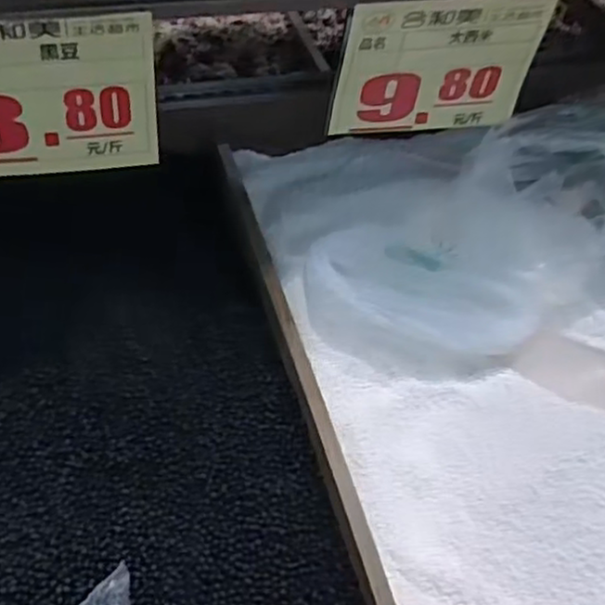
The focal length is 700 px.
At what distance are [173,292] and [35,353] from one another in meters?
0.162

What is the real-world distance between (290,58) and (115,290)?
1.653 ft

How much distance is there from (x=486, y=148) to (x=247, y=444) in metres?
0.396

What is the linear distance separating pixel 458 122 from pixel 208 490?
49.0 cm

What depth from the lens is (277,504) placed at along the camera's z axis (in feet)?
2.005

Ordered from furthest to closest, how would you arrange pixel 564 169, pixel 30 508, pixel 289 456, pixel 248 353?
1. pixel 564 169
2. pixel 248 353
3. pixel 289 456
4. pixel 30 508

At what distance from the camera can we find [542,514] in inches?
24.52

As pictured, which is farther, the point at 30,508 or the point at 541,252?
the point at 541,252

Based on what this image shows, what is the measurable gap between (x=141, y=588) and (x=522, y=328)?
1.512 ft

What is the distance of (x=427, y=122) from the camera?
79.6 cm

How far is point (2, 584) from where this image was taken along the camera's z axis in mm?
522

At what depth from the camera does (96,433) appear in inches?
24.96

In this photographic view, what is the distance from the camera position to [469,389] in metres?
0.722

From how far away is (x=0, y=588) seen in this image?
0.519 meters

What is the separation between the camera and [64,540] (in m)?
0.570

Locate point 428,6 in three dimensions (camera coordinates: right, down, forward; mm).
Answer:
(117, -277, 684)

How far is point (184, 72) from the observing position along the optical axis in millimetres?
927

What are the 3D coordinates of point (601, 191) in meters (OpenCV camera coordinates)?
(0.336, -0.125, 0.834)

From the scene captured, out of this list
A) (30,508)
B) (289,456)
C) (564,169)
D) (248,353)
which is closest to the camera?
(30,508)

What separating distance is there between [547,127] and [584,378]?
27.3 cm

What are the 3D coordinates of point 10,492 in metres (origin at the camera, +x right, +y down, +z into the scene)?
(-0.250, 0.163, 0.579)
